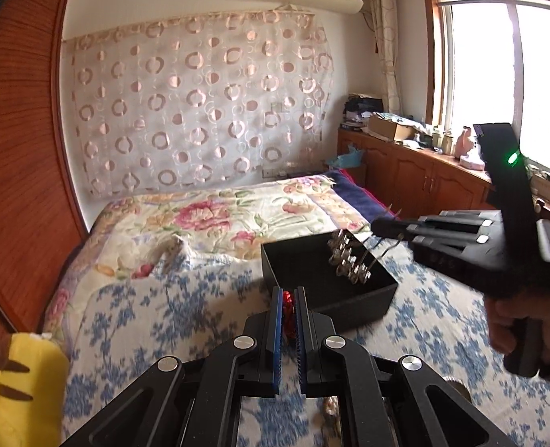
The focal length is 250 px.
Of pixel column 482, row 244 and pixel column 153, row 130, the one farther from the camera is pixel column 153, row 130.
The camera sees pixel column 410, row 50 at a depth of 1.491 meters.
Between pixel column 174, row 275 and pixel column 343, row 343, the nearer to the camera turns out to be pixel column 343, row 343.
